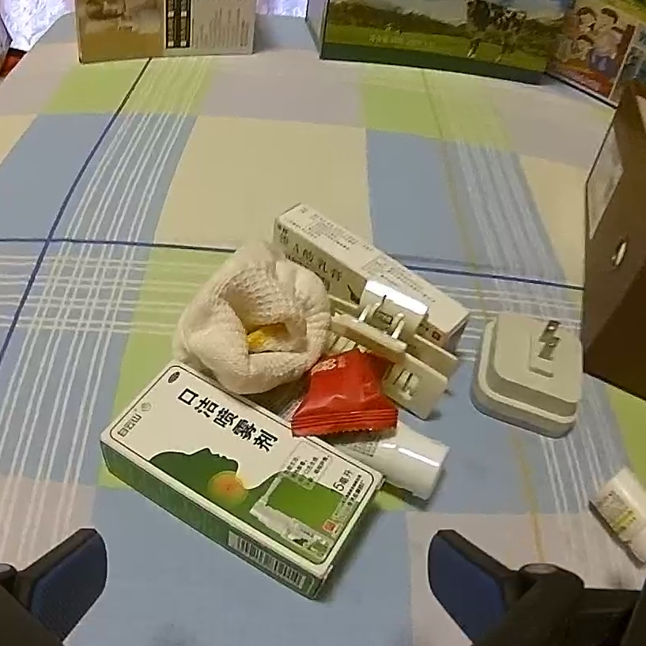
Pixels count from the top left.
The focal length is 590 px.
1. Between the red packet located at (344,396) and the green-and-white carton located at (282,500), what's the distance?
A: 26 mm
B: 259 mm
C: 56 mm
D: 120 mm
C: 56 mm
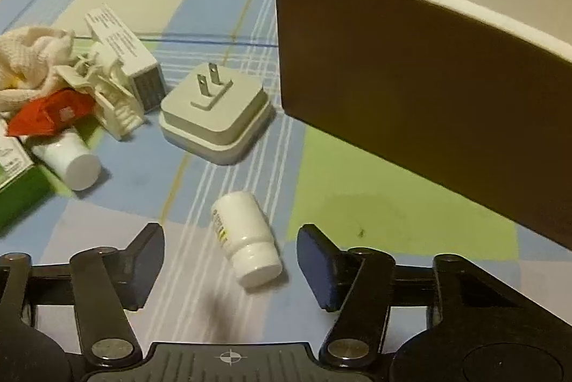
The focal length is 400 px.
2. Between the small white tube located at (241,229) and the brown box located at (468,41), what's the distance?
A: 288 mm
B: 144 mm
B: 144 mm
